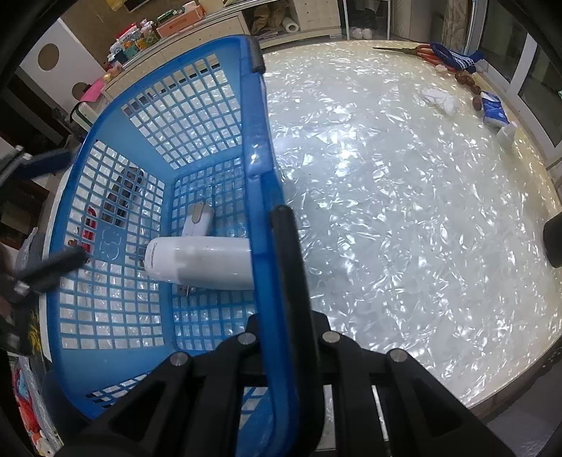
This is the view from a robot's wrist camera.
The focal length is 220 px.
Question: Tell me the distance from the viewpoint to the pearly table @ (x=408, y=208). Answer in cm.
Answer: Roughly 20.3cm

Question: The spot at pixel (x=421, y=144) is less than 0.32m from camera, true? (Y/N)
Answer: Y

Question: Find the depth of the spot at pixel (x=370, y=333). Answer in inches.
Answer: Roughly 6.8in

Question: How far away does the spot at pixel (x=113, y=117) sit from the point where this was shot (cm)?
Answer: Roughly 16.0cm

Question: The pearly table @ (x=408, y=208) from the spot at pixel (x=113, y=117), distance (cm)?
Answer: Roughly 32.8cm

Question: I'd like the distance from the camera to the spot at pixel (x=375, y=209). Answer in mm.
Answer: Roughly 210mm

